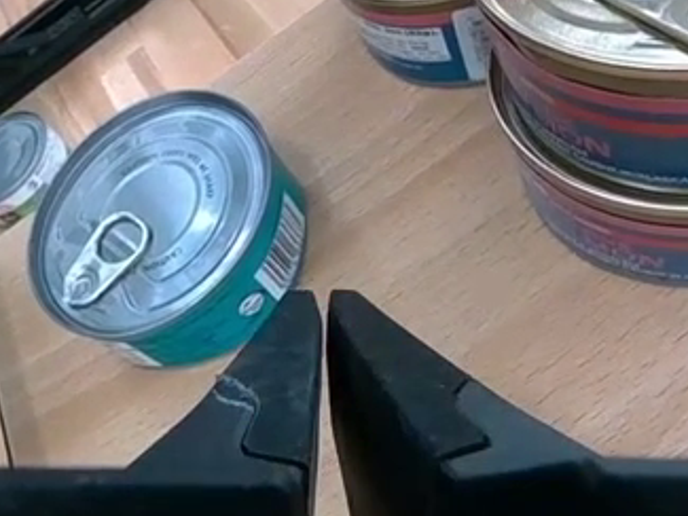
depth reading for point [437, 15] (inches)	8
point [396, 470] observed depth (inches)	3
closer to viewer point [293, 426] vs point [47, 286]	point [293, 426]
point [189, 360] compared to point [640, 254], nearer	point [640, 254]
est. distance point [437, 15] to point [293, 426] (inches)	6
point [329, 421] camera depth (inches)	7
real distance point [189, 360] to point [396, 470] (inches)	6
